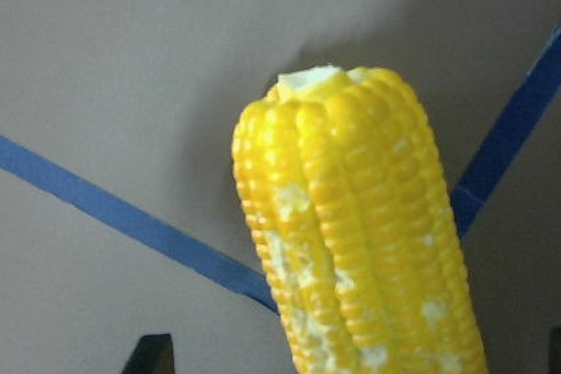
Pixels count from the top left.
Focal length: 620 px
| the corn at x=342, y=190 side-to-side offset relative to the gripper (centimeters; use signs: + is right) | -0.5 |
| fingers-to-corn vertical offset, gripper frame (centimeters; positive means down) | -4.6 |
